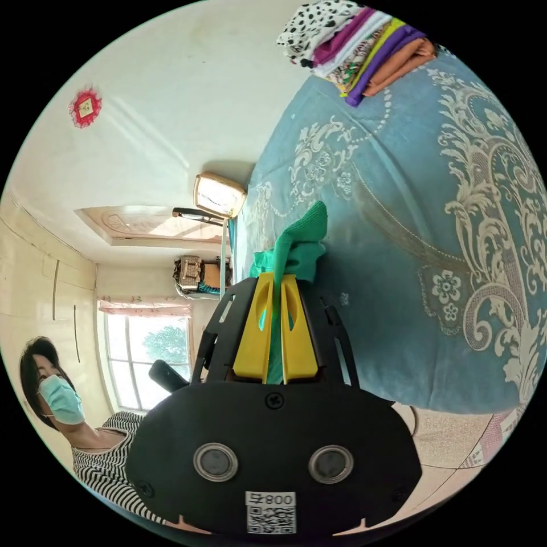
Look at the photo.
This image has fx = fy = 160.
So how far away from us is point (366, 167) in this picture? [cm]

22 centimeters.

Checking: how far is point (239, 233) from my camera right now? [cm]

108 centimeters.

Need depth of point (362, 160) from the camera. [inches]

9 inches.

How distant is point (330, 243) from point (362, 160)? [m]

0.18 meters.

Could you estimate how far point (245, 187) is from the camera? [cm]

96 centimeters.

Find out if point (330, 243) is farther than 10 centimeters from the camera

Yep.

